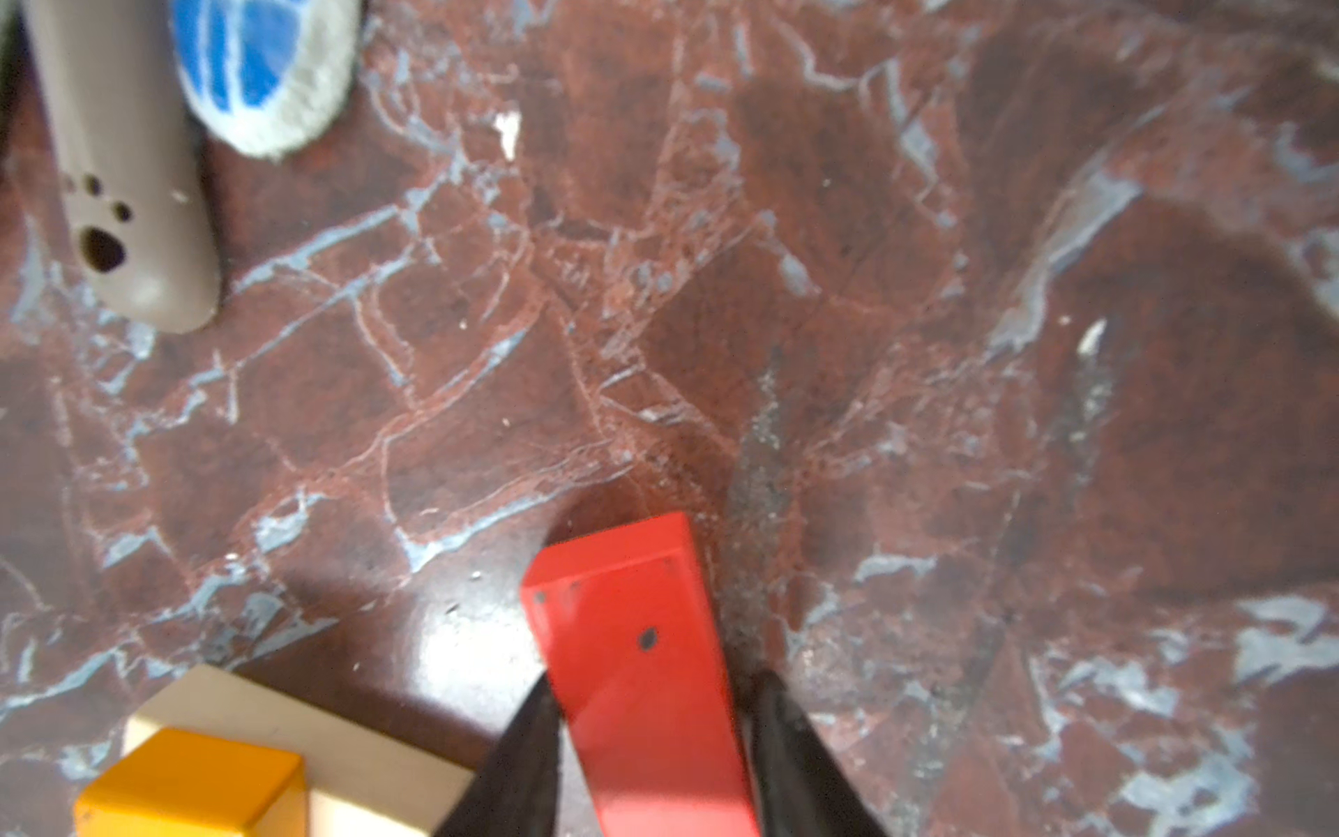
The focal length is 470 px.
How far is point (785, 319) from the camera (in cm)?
8.1
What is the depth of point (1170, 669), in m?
0.091
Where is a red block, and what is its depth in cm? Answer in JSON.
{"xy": [616, 600], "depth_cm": 7.8}
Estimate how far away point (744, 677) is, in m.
0.096
